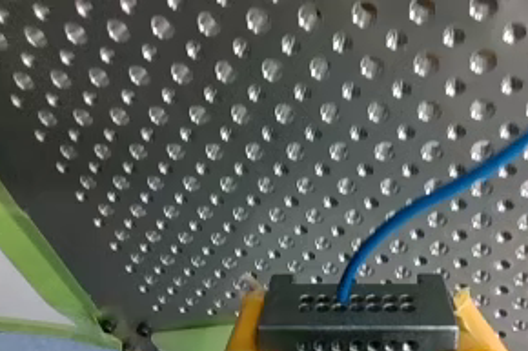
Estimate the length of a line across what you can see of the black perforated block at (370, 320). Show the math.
Physical span ~ 4.2 cm
Edge pixels: (259, 320), (456, 320)
Span in the image = 456 - 259 = 197 px
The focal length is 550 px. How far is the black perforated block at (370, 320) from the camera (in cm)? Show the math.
Distance from the camera = focal length * physical span / span in the image = 550 * 4.2 / 197 = 11.7 cm
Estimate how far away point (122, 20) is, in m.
0.218
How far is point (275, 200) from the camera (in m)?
0.276
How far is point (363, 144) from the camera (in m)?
0.237
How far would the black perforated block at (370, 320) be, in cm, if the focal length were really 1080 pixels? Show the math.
Distance from the camera = focal length * physical span / span in the image = 1080 * 4.2 / 197 = 23.0 cm
